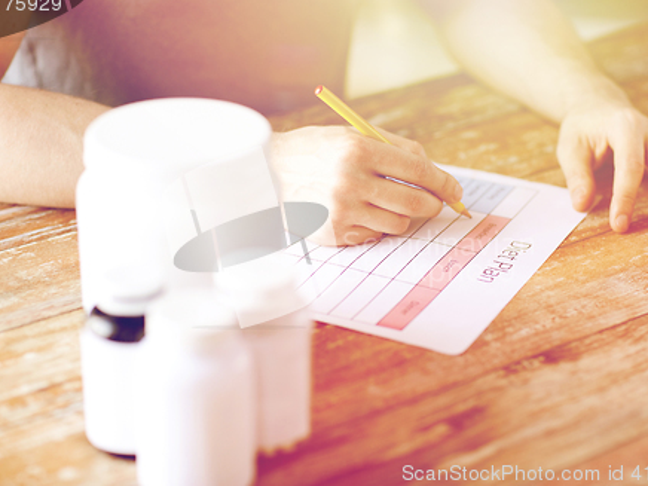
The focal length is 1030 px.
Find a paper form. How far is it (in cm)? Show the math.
Location: (443, 265)
Edge pixels: (315, 318), (583, 214)
Size in the image = sqrt((583 - 315)^2 + (318 - 214)^2) = 287 px
True size: about 21.2 cm
Distance from the camera = focal length * true size / size in the image = 1030 * 21.2 / 287 = 76.1 cm
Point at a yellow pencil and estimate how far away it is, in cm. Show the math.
Location: (366, 130)
Edge pixels: (317, 88), (470, 217)
Size in the image = sqrt((470 - 317)^2 + (217 - 88)^2) = 200 px
True size: about 15.7 cm
Distance from the camera = focal length * true size / size in the image = 1030 * 15.7 / 200 = 80.9 cm
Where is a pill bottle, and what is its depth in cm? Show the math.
Location: (146, 179)
Edge pixels: (81, 283), (231, 103)
Size in the image = sqrt((231 - 81)^2 + (283 - 103)^2) = 234 px
True size: about 12.7 cm
Distance from the camera = focal length * true size / size in the image = 1030 * 12.7 / 234 = 55.9 cm
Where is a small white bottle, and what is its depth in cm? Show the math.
Location: (275, 347)
Edge pixels: (259, 259), (292, 448)
Size in the image = sqrt((292 - 259)^2 + (448 - 259)^2) = 192 px
True size: about 9.8 cm
Distance from the camera = focal length * true size / size in the image = 1030 * 9.8 / 192 = 52.6 cm
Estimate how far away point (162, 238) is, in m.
0.564
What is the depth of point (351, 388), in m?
0.634
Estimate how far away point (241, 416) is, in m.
0.527
